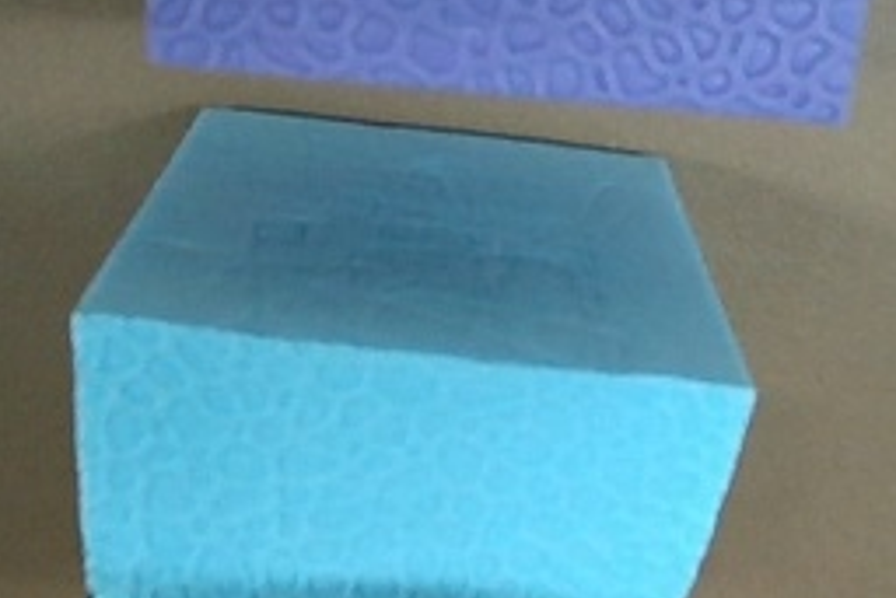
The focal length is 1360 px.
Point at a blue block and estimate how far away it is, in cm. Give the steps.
Location: (418, 396)
Edges: (81, 473), (712, 531)
Size in the image = √((712 − 81)² + (531 − 473)²) = 634 px
True size ≈ 5.8 cm
Distance from the camera = focal length × true size / size in the image = 1360 × 5.8 / 634 = 12.4 cm
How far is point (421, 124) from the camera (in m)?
0.177
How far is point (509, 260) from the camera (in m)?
0.139
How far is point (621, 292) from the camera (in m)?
0.136
